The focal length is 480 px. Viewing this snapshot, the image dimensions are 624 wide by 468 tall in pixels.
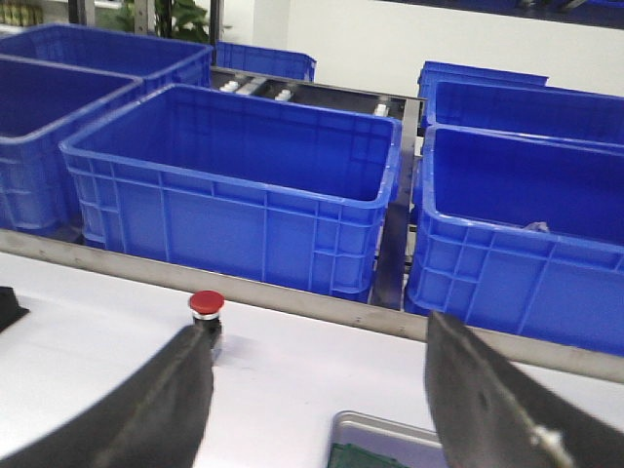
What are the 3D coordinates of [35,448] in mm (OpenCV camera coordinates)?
(-38, 32, 68)

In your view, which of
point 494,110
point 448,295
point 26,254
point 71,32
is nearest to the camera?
point 448,295

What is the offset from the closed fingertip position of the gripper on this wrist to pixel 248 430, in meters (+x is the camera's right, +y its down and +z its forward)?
(-0.061, 0.164, 0.340)

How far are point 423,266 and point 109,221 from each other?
1.374ft

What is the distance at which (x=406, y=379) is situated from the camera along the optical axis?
54.3cm

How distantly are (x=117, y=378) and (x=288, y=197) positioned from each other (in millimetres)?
267

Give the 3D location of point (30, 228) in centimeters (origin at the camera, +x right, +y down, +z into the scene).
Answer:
(-39.8, 0.8, 69.3)

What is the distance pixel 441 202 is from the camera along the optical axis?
2.758 ft

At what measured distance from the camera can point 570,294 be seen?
0.549 meters

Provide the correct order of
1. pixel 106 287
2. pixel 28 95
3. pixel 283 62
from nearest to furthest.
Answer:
pixel 106 287
pixel 28 95
pixel 283 62

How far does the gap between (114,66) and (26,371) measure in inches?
35.68

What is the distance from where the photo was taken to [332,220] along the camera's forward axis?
1.862ft

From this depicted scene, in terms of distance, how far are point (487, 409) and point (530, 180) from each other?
0.791m

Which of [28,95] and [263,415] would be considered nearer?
[263,415]

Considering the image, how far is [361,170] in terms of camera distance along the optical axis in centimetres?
84.7

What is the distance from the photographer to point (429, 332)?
0.110 metres

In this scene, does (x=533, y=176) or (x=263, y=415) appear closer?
(x=263, y=415)

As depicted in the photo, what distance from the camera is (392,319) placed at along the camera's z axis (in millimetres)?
611

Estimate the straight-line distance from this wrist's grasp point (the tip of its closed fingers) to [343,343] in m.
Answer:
0.490

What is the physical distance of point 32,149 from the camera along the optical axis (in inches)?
25.12

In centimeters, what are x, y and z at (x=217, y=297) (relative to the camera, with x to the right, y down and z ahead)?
(-9.9, 8.2, 52.2)

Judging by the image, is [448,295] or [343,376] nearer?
[343,376]

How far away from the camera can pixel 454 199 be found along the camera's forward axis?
834mm

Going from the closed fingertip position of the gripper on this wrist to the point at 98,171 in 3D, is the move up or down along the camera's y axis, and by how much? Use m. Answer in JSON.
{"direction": "up", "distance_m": 0.097}

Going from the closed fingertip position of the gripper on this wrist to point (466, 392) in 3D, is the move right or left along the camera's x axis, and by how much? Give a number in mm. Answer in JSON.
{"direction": "right", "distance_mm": 26}

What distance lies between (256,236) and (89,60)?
34.54 inches

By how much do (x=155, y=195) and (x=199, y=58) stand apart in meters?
0.564
